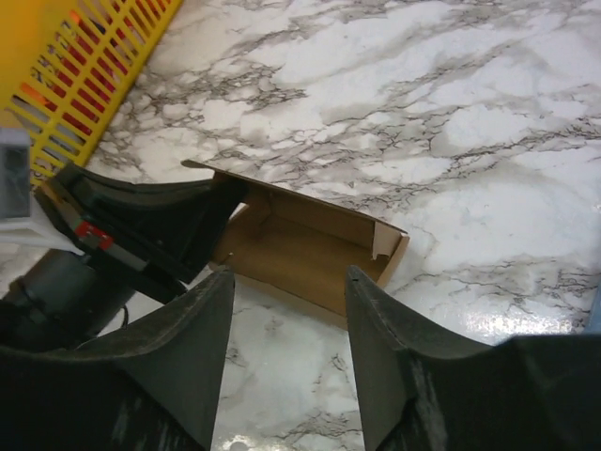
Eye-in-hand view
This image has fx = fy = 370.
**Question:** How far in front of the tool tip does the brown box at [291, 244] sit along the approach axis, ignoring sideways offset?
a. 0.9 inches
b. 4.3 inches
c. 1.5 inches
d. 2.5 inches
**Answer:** b.

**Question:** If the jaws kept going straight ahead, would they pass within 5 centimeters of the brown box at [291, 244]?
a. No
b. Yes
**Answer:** a.

